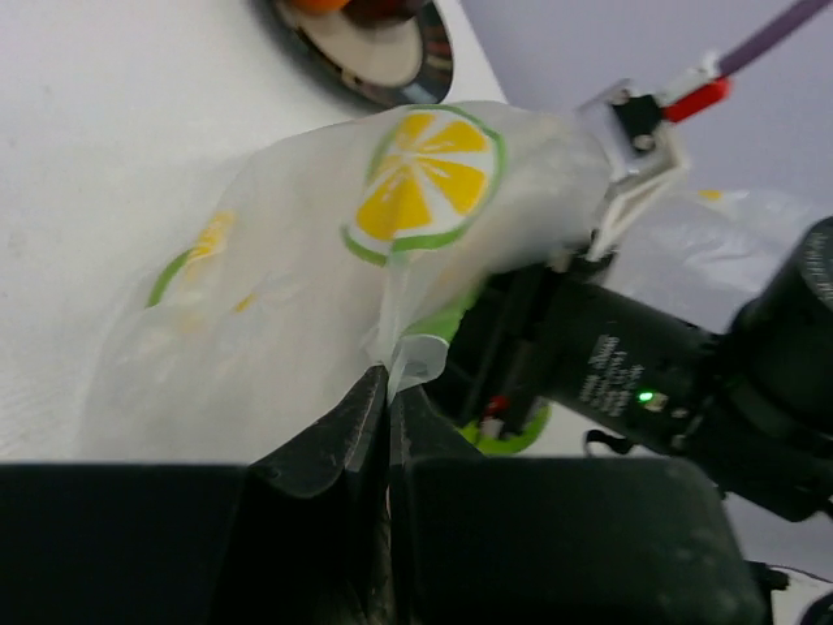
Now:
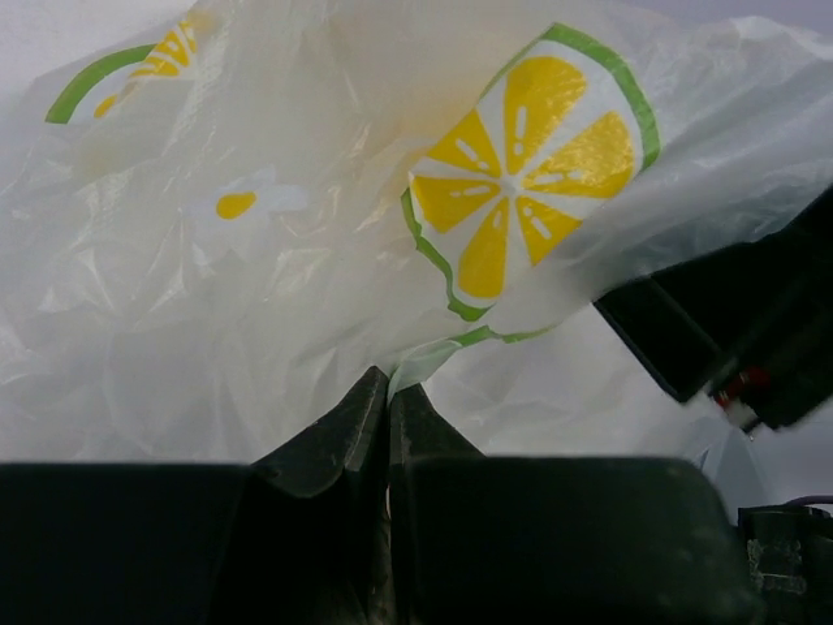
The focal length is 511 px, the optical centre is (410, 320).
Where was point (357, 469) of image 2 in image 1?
on the gripper
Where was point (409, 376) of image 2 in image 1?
on the gripper
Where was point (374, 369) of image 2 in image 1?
on the gripper
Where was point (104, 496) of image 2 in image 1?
on the gripper
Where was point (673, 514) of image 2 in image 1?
on the gripper
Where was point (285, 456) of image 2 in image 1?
on the gripper
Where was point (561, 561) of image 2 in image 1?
on the gripper
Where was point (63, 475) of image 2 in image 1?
on the gripper
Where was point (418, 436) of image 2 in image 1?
on the gripper
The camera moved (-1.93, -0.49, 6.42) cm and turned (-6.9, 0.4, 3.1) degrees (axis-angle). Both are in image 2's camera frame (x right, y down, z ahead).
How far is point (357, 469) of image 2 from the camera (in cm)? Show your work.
Same point in image 1: it moves with the camera, so can't triangulate
Depth ≈ 7.5 cm
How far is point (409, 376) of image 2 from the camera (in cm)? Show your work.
Same point in image 1: it moves with the camera, so can't triangulate
Depth ≈ 13.4 cm
